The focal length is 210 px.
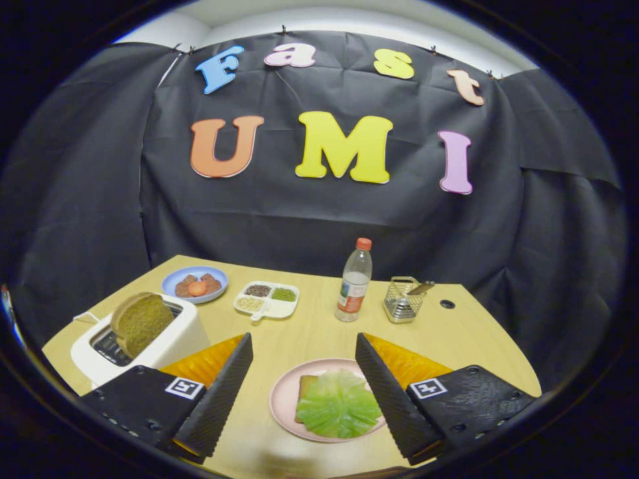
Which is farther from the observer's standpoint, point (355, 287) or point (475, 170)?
point (475, 170)

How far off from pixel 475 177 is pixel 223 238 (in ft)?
3.640

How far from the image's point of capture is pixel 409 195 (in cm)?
76.7

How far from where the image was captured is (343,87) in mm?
654

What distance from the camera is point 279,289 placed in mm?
590

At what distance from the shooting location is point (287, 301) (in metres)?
0.536

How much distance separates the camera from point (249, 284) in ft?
1.934

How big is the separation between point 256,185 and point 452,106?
961mm

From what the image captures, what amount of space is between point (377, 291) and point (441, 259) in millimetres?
398

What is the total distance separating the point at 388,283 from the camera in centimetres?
72.5

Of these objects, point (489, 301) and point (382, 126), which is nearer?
point (382, 126)

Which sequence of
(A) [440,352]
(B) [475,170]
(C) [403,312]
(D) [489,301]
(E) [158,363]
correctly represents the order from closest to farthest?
(E) [158,363] < (A) [440,352] < (C) [403,312] < (B) [475,170] < (D) [489,301]

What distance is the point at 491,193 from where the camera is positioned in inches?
27.24

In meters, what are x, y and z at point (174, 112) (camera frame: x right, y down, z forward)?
(-0.658, -0.681, 0.622)

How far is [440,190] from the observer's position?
2.439 feet

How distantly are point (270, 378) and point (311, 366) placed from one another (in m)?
0.079

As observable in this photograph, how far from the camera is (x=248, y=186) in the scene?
775 millimetres

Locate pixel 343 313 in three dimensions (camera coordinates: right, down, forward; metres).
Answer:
(0.060, 0.205, 0.489)

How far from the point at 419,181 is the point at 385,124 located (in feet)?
0.962

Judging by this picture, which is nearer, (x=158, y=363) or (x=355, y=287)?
(x=158, y=363)

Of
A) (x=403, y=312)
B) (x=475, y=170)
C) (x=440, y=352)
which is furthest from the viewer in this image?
(x=475, y=170)

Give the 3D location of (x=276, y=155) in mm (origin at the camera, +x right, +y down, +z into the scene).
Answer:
(-161, -370, 751)

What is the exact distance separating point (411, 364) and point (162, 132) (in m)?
1.125
